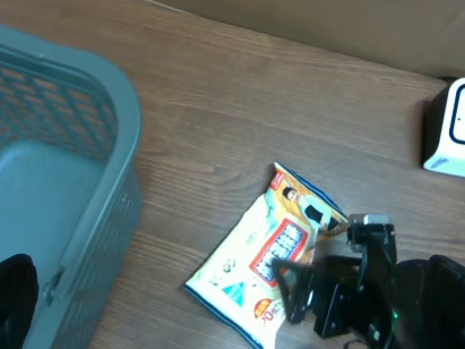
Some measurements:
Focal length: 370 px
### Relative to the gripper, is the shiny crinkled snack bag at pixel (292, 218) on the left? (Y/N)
N

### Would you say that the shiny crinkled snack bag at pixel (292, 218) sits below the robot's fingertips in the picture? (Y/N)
N

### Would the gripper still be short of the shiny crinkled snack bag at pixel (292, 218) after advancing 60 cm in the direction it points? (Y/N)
N

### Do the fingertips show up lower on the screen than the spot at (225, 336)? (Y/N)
N

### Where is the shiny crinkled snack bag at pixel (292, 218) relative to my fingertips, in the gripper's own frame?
right 9.6 cm, down 23.6 cm, forward 33.6 cm

